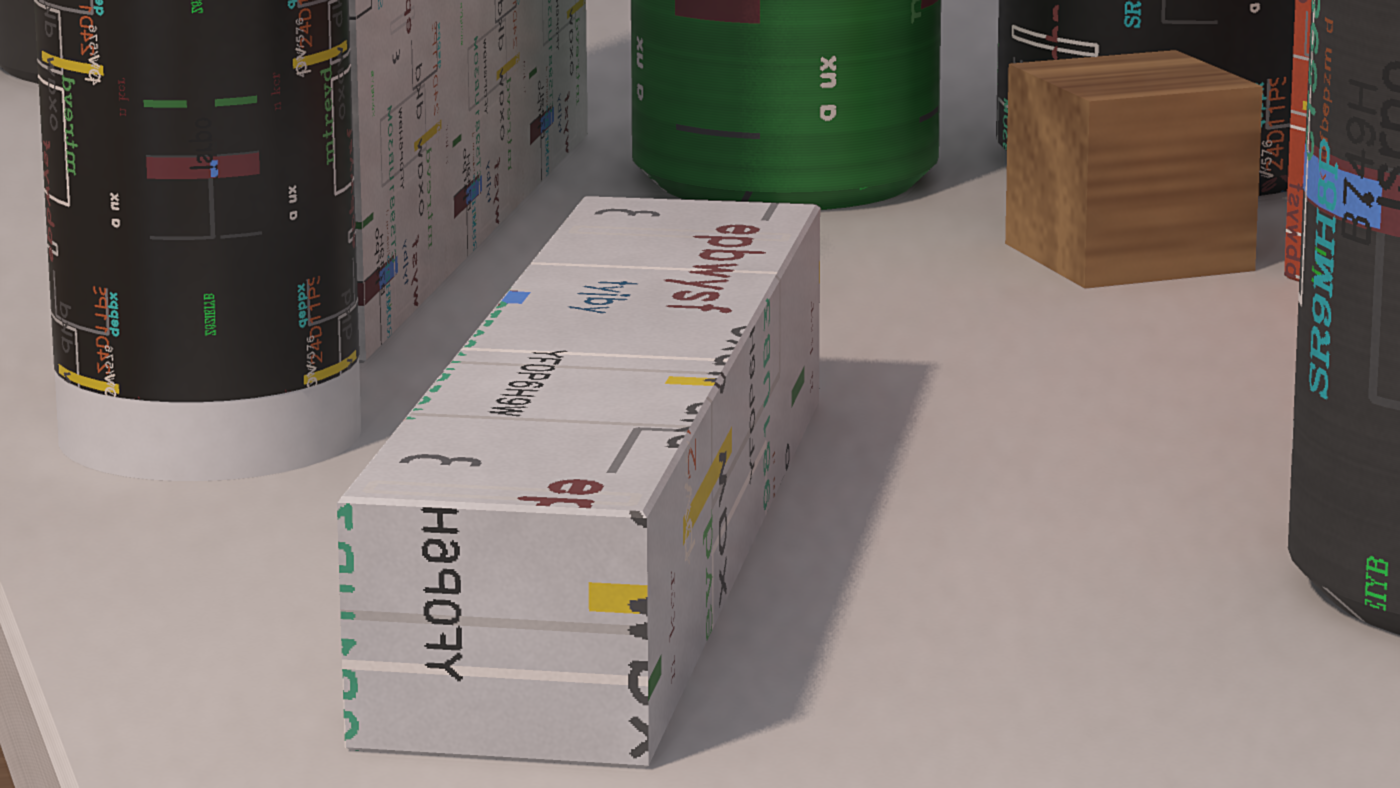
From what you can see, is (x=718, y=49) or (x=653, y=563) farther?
(x=718, y=49)

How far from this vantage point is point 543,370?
2.056 feet

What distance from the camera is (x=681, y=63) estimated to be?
0.886 m

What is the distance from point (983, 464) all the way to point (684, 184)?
20.3cm

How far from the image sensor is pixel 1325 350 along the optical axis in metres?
0.618

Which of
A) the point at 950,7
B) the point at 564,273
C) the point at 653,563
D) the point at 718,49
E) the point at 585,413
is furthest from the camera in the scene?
the point at 950,7

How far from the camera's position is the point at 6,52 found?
1.031m

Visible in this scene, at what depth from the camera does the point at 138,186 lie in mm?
686

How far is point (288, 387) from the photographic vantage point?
0.702 metres

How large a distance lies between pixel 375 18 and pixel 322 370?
9.2cm

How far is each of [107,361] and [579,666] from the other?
16.7 cm

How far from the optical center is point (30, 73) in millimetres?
1025

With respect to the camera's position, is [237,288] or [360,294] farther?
[360,294]

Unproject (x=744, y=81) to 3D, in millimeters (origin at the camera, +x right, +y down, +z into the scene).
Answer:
(10, -71, 879)

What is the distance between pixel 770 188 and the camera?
2.905 ft

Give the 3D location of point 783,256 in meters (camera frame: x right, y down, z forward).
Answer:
(0.015, -0.025, 0.696)

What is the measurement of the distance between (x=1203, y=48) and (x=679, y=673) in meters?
0.339
